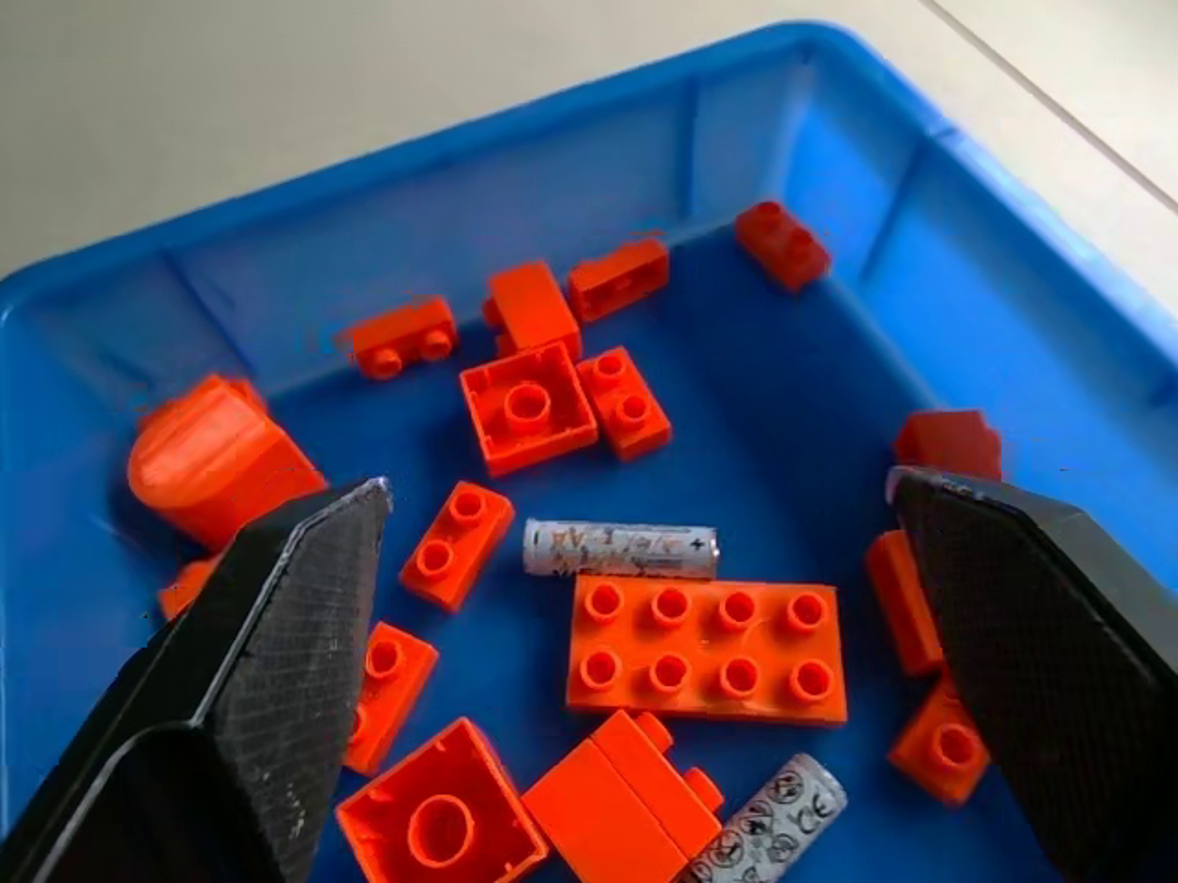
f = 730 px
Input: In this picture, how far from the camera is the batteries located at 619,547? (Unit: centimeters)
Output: 17.6 cm
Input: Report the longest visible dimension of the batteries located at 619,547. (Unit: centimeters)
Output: 4.7 cm
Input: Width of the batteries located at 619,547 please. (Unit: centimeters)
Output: 1.2 cm
